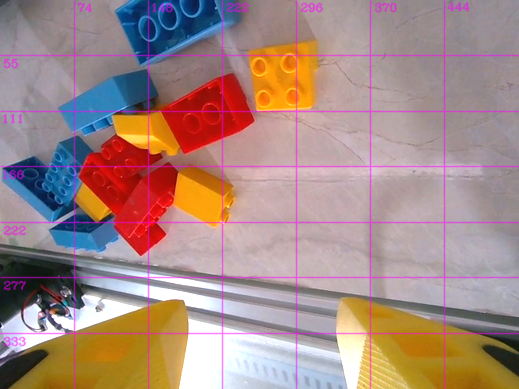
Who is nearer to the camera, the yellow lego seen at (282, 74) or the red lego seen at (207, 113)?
The yellow lego, it seems.
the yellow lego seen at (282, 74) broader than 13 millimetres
Yes
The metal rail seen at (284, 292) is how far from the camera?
Roughly 262 millimetres.
